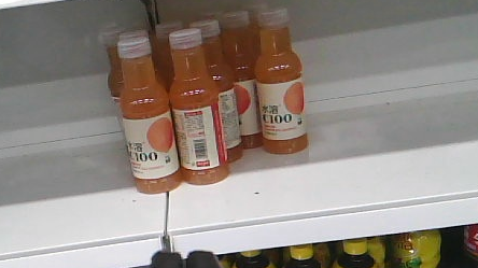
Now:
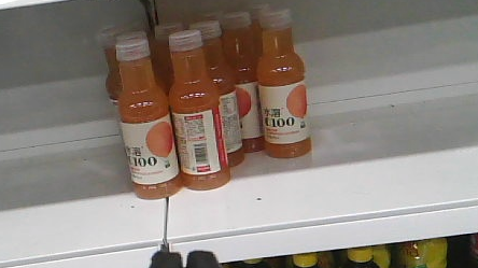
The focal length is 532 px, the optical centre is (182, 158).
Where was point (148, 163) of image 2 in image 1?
[149, 158]
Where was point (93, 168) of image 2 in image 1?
[95, 164]
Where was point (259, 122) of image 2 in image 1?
[258, 118]
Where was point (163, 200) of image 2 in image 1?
[163, 194]
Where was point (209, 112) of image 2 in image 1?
[208, 108]
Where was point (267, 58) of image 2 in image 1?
[265, 56]
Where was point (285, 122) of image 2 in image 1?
[283, 118]
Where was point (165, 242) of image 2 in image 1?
[165, 234]
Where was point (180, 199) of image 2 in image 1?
[180, 193]
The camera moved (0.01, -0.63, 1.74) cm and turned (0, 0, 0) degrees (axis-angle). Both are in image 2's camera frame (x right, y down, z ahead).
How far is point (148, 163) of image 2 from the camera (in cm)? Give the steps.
In image 1: (149, 158)
Lens distortion: small
Corrected for the turn = (149, 158) rotated by (0, 0, 0) degrees = (149, 158)
Parallax in y = 158 - 163 = -5 px, too small to triangulate
Estimated depth ≈ 65.8 cm
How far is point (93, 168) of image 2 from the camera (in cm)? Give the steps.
In image 1: (95, 164)
Lens distortion: small
Corrected for the turn = (95, 164) rotated by (0, 0, 0) degrees = (95, 164)
Parallax in y = 164 - 168 = -4 px, too small to triangulate
Estimated depth ≈ 80.5 cm
